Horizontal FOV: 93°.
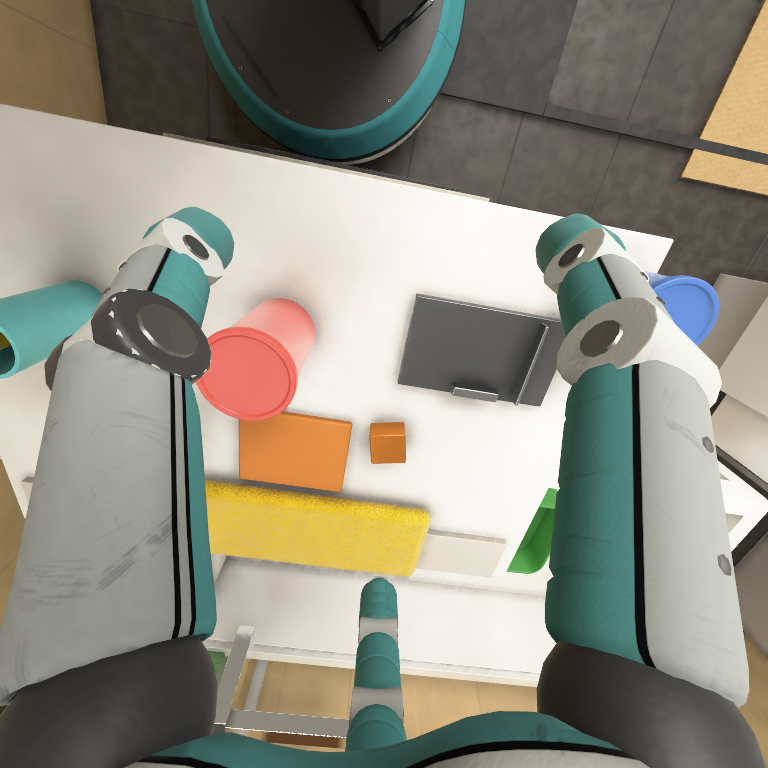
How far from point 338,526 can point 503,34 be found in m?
1.271

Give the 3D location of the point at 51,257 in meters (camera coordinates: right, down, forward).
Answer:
(-0.387, -0.147, 0.420)

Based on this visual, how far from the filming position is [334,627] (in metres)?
1.319

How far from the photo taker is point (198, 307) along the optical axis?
0.074m

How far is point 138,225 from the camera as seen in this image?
40.4cm

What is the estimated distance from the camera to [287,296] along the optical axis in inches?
17.30

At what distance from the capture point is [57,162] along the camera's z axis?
37.7 centimetres

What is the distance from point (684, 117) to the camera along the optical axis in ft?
3.435

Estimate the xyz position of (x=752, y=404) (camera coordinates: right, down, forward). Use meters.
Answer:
(1.025, 0.057, 1.005)

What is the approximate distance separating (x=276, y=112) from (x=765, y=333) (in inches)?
55.30

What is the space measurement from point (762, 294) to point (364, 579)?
1693mm

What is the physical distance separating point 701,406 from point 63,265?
581 mm

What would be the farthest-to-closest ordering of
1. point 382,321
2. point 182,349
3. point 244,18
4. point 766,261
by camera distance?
1. point 766,261
2. point 244,18
3. point 382,321
4. point 182,349

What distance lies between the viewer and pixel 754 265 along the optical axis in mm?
1233

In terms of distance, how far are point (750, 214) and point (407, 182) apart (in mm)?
1286

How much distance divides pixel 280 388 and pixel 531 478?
16.74 inches

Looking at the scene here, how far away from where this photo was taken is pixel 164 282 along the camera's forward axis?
69 millimetres

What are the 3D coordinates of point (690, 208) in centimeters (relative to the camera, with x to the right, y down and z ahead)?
(98.0, -56.1, 115.4)

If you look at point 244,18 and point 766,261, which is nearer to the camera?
point 244,18

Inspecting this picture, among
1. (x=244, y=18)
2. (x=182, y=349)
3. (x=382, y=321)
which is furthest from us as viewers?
(x=244, y=18)

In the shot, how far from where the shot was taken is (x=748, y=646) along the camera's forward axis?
5.839 ft

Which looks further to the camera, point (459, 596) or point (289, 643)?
point (459, 596)

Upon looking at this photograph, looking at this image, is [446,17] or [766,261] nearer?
[446,17]
